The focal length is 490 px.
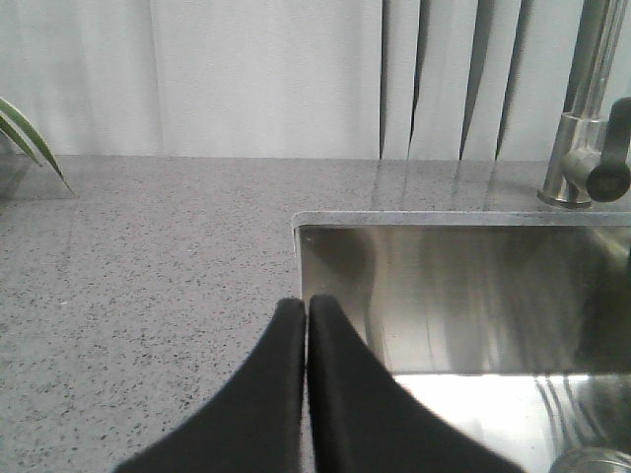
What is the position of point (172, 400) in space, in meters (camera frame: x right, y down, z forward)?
(-0.066, 0.094, 0.250)

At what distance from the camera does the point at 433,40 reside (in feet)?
1.913

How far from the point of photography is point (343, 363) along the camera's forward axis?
0.286 ft

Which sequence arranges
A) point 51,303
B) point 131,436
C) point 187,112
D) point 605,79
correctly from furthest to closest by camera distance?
point 187,112 > point 605,79 > point 51,303 > point 131,436

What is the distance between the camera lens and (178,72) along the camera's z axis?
57.8 cm

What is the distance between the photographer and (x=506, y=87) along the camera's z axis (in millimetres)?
607

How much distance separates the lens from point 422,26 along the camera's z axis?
0.580 m

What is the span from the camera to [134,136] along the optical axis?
608 millimetres

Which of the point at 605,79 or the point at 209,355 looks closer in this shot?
the point at 209,355

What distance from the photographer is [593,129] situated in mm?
475

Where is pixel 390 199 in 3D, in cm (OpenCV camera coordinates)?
(9.3, -1.7, 51.2)

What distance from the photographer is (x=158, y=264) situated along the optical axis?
0.373m

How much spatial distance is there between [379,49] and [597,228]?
30.7cm

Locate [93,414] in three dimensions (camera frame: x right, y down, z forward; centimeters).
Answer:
(-10.2, 9.7, 24.0)

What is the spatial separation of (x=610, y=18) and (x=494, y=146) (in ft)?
0.717

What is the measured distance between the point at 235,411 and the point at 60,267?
34.1 cm

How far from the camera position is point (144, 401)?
24.9 centimetres

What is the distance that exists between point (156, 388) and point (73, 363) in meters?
0.054

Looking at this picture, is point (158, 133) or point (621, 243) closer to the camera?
point (621, 243)

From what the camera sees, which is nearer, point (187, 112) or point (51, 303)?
point (51, 303)

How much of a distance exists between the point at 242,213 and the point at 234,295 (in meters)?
0.142

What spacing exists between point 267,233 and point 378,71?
0.908 ft

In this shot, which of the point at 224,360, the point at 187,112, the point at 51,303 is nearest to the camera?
the point at 224,360
